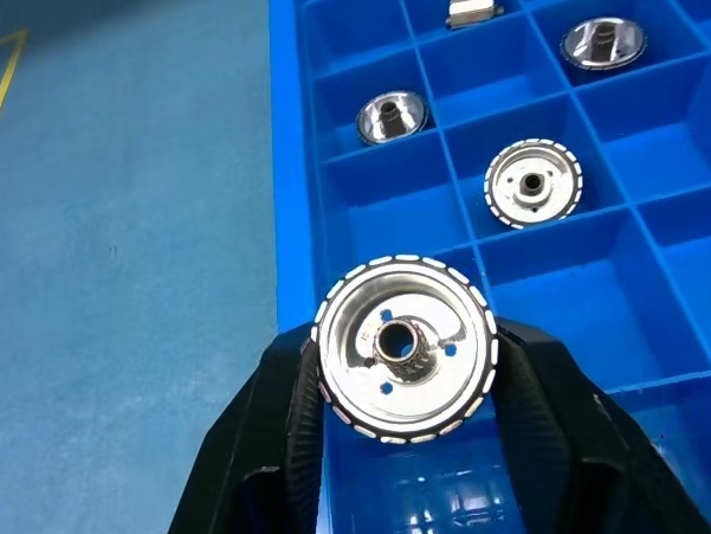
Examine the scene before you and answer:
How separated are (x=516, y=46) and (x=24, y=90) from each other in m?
0.384

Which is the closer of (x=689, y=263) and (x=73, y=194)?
(x=689, y=263)

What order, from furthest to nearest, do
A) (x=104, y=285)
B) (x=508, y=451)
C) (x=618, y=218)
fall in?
(x=104, y=285) > (x=618, y=218) > (x=508, y=451)

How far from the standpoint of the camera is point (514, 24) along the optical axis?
215 mm

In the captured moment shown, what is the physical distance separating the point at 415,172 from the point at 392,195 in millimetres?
18

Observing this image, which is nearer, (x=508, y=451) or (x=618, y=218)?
(x=508, y=451)

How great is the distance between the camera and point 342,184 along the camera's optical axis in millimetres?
213

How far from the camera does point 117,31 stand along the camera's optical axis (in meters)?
0.382

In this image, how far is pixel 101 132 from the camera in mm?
323

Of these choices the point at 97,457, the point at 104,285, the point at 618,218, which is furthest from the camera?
the point at 104,285

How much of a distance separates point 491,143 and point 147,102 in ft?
0.809

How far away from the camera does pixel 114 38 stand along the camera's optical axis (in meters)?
0.377

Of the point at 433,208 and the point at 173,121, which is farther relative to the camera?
the point at 173,121

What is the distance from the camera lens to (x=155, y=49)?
35.5 centimetres

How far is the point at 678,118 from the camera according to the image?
0.203 m

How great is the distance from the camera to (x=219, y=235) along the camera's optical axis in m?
0.253

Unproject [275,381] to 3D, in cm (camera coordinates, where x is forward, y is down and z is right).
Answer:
(7.9, 2.0, -1.4)

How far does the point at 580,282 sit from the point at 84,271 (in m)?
0.256

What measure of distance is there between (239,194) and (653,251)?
0.201 meters

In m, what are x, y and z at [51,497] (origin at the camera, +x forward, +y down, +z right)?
(0.205, 0.103, -0.135)

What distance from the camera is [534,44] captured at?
213 mm

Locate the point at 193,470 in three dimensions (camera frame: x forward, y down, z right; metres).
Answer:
(0.064, 0.028, -0.022)

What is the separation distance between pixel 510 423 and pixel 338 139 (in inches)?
7.51
